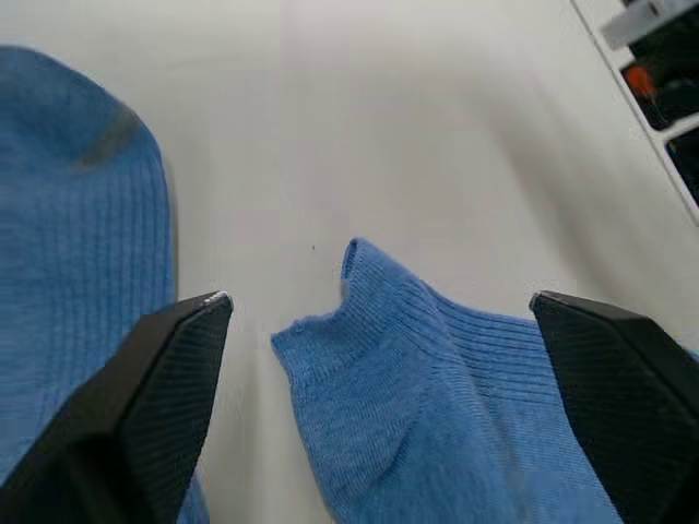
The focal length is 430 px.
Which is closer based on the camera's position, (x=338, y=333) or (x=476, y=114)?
(x=338, y=333)

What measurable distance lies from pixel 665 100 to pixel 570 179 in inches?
3.11

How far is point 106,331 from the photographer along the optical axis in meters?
0.12

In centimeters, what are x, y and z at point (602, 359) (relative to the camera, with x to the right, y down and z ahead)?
(4.4, 1.8, 7.4)

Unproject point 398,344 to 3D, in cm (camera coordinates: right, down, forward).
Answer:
(1.5, 2.7, 13.6)

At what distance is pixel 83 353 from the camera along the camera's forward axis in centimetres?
11.1

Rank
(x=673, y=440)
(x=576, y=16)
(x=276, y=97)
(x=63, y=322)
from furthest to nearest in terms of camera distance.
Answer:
(x=576, y=16)
(x=276, y=97)
(x=63, y=322)
(x=673, y=440)

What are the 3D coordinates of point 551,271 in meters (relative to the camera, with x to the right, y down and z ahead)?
(0.095, 0.006, 0.201)

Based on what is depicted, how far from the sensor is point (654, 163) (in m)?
0.27

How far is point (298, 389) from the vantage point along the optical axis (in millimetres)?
127

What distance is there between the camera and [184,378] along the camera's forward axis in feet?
0.23

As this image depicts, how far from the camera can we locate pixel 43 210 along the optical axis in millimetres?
124

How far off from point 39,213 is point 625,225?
0.27 m

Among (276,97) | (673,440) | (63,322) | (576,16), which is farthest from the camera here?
(576,16)

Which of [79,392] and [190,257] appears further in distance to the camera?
[190,257]

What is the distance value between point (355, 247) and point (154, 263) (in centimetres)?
6.7

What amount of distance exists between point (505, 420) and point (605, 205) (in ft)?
0.51

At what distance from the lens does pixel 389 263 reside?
0.491 ft

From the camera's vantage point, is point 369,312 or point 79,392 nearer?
point 79,392

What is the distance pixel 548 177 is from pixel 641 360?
0.616ft

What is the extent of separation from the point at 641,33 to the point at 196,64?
17.3cm

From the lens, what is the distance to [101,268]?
0.12 meters

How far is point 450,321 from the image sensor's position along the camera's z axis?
0.495 feet
